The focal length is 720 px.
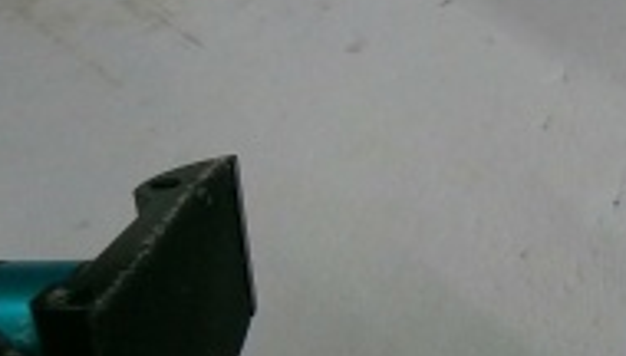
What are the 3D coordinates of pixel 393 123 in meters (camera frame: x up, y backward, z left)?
(0.013, -0.174, -0.020)

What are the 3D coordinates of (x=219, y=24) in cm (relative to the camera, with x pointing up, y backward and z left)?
(4.0, -20.1, 2.3)

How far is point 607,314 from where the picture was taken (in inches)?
5.34

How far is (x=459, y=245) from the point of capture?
15.0 centimetres

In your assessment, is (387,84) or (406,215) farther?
(387,84)

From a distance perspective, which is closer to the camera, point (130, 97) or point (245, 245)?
point (245, 245)

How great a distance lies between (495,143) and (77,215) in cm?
9.3

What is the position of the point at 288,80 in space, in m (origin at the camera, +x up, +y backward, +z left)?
(0.024, -0.186, 0.005)

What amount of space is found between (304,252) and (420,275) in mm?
24

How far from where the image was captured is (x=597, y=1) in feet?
0.663

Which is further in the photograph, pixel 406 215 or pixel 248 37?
pixel 248 37

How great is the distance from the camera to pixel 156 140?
175 mm

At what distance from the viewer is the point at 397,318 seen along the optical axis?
13.9cm

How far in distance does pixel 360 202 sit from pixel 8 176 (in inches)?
2.99

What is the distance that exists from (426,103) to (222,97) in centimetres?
4.9

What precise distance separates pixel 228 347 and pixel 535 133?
0.328ft

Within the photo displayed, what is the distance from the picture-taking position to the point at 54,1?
21.1cm

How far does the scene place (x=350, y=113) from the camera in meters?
0.177

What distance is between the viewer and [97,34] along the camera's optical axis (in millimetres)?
200

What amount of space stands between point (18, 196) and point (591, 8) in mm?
155

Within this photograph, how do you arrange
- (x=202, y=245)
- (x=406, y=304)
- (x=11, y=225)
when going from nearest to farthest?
(x=202, y=245) → (x=406, y=304) → (x=11, y=225)

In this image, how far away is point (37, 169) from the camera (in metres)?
0.171

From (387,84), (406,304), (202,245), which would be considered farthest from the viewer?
(387,84)
